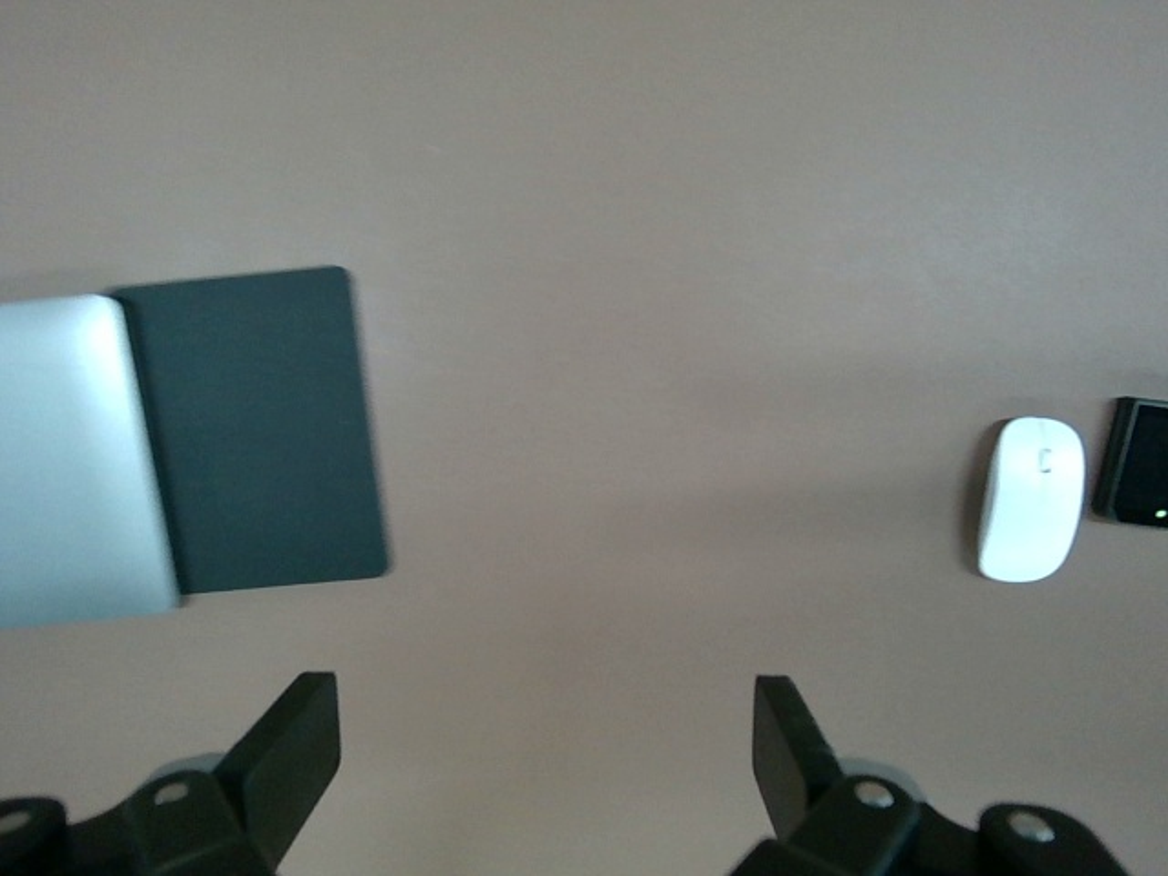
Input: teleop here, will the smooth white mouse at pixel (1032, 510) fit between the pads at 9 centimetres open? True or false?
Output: true
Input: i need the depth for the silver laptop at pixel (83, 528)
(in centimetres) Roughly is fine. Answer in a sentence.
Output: The estimated depth of the silver laptop at pixel (83, 528) from the camera is 46 centimetres.
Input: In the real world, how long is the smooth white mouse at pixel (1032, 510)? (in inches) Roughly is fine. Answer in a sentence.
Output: The object referred to as the smooth white mouse at pixel (1032, 510) is roughly 4 inches long.
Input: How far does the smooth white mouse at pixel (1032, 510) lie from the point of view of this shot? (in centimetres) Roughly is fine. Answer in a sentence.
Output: From the lens, the smooth white mouse at pixel (1032, 510) is about 46 centimetres away.
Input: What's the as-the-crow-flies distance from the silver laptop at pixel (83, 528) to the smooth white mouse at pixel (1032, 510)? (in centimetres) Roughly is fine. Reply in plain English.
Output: Straight-line distance, the silver laptop at pixel (83, 528) to the smooth white mouse at pixel (1032, 510): 62 centimetres.
